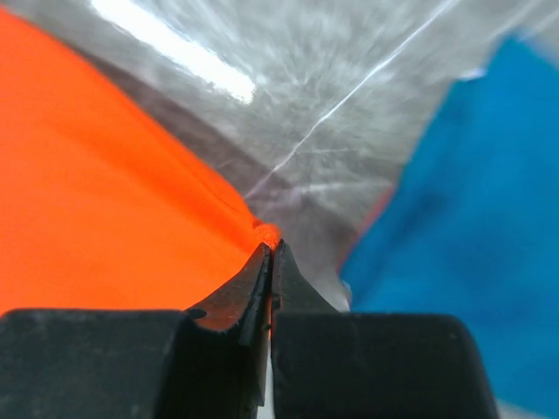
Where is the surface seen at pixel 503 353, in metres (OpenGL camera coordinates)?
(0.148, -0.100, -0.232)

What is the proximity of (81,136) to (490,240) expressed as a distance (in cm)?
29.0

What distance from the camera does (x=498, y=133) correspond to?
206mm

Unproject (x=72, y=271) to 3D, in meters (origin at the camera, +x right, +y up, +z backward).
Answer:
(-0.187, -0.055, -0.297)

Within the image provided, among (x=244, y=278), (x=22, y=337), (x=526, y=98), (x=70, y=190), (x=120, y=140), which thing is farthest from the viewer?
(x=70, y=190)

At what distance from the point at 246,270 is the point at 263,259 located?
0.012 m

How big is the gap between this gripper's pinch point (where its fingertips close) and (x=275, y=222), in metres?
0.149

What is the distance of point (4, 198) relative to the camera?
0.274 meters

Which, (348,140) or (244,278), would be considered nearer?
(244,278)

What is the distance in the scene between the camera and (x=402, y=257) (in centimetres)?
23.5

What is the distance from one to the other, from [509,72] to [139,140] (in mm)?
242

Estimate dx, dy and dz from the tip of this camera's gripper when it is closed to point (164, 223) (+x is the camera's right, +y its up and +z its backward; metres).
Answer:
(-0.086, 0.007, -0.107)

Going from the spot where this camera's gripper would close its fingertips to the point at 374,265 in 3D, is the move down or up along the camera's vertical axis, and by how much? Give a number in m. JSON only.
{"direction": "down", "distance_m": 0.023}

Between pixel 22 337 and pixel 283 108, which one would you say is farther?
pixel 283 108

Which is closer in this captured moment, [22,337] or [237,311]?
[22,337]

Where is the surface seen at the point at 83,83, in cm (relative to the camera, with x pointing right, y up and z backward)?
(-14.5, 8.9, -24.2)

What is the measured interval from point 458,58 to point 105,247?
31.9 cm

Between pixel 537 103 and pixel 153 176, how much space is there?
252 mm

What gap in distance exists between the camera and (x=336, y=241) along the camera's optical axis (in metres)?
0.299

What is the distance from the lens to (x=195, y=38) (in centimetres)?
26.9

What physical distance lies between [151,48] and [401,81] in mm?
200

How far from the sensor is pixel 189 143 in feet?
0.941

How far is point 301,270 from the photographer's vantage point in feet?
1.005

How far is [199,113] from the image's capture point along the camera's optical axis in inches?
11.07

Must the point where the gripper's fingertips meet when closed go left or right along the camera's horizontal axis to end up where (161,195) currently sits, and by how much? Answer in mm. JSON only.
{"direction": "left", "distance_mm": 85}

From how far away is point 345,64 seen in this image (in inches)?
10.53

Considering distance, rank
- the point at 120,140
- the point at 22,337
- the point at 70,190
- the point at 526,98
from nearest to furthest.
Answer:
the point at 22,337, the point at 526,98, the point at 120,140, the point at 70,190
